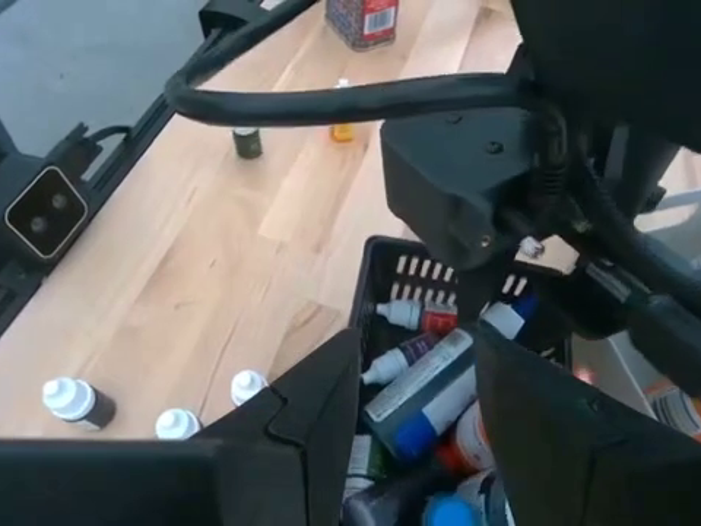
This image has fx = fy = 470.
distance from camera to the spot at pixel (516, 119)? 14.6 cm
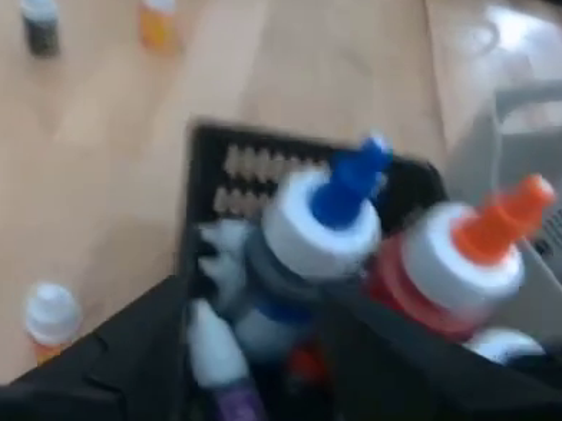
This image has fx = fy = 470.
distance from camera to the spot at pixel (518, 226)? 12.5 cm
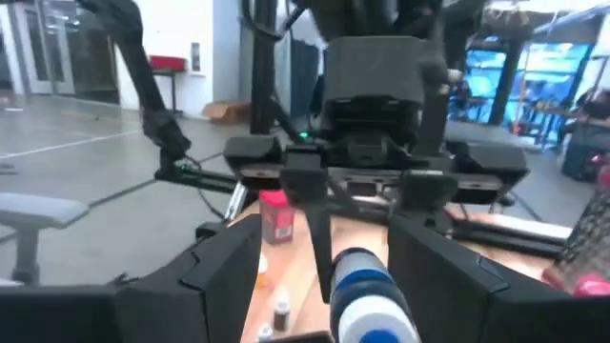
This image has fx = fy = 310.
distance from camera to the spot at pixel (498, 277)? 6.2 cm
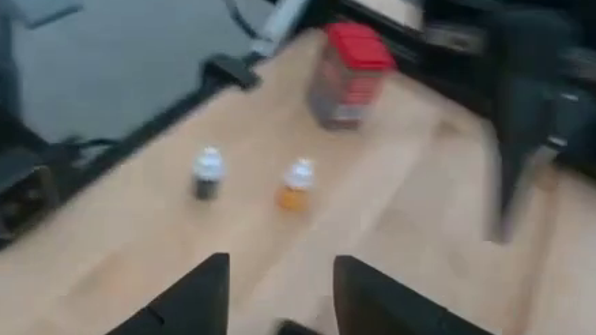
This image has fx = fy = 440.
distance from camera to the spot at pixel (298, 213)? 36.6 cm
